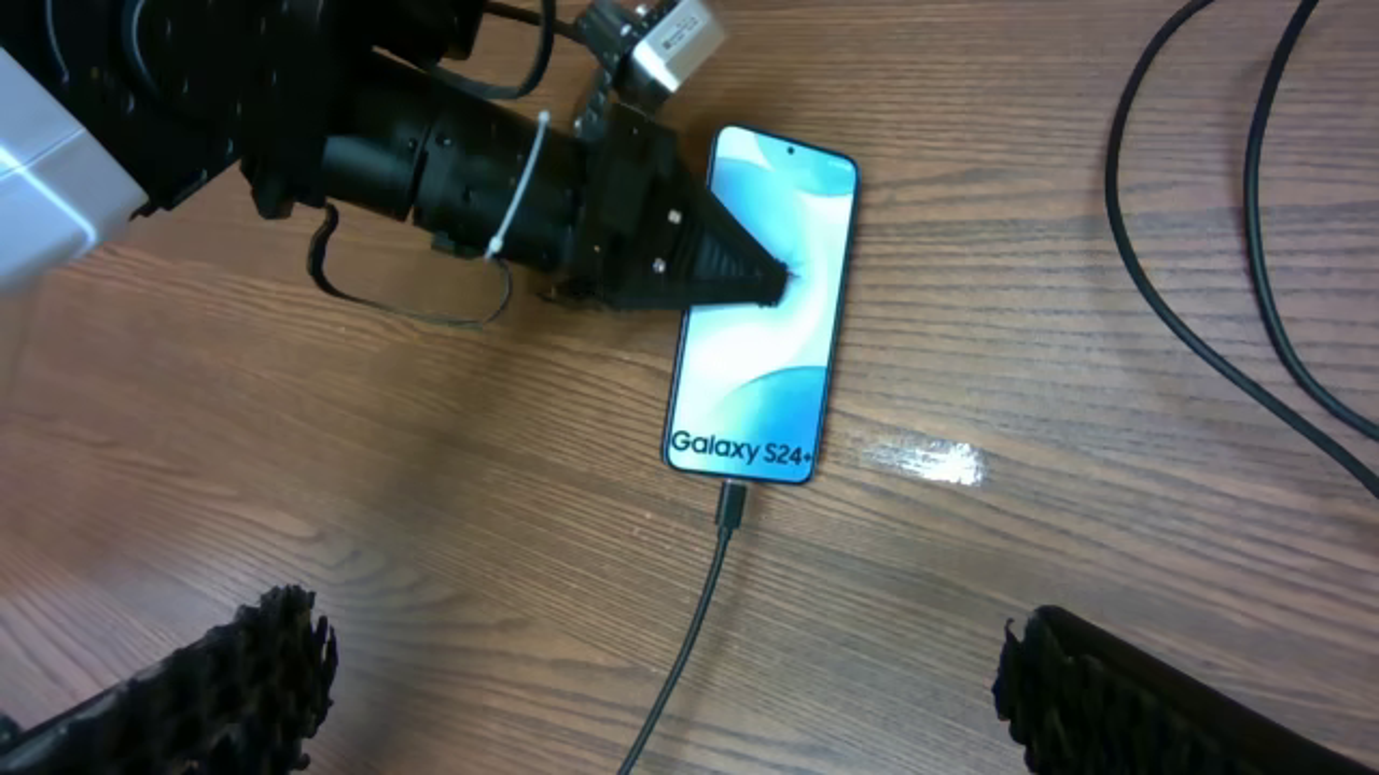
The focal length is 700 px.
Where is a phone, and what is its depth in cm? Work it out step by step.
Position in the image: (755, 367)
Opposite edges: (735, 477), (792, 141)
Size in pixels = √((792 - 735)² + (477 - 141)²) = 341 px
Physical size ≈ 15.7 cm
Depth = focal length × physical size / size in pixels = 700 × 15.7 / 341 = 32.2 cm
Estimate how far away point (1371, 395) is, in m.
0.26
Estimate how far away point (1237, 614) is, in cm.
27.1
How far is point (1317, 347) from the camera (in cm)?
27.0
